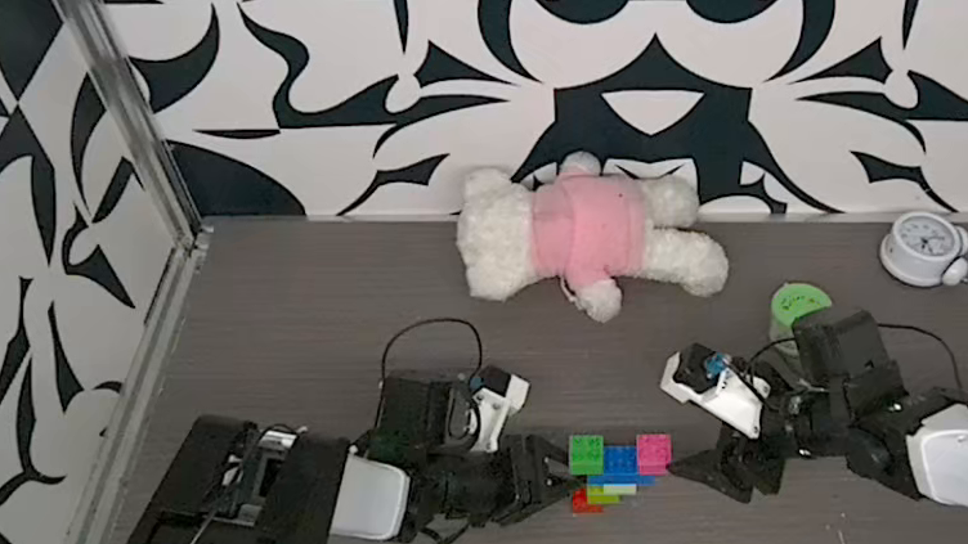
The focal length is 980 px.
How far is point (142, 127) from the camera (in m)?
1.127
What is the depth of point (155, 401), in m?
1.074
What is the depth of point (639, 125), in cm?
117.9
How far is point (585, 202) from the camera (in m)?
1.106
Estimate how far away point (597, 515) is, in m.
0.973
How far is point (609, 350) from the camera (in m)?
1.115
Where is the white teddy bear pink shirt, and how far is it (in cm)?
(587, 226), 109.5 cm
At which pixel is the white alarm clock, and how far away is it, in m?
(923, 247), 1.160 m
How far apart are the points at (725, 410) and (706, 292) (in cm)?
35.4
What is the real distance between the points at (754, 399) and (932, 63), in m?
0.542
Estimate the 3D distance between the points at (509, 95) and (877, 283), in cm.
49.0
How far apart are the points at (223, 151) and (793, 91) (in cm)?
69.0
